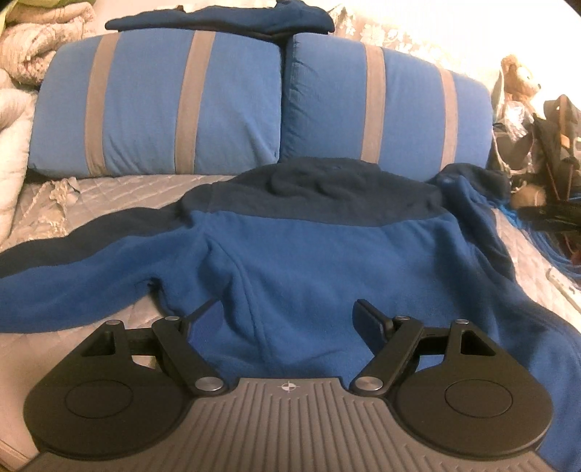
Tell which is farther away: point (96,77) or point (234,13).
point (234,13)
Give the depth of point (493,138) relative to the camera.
approximately 0.589 meters
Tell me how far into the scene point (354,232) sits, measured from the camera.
approximately 0.402 meters
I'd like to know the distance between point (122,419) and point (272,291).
approximately 0.227 meters
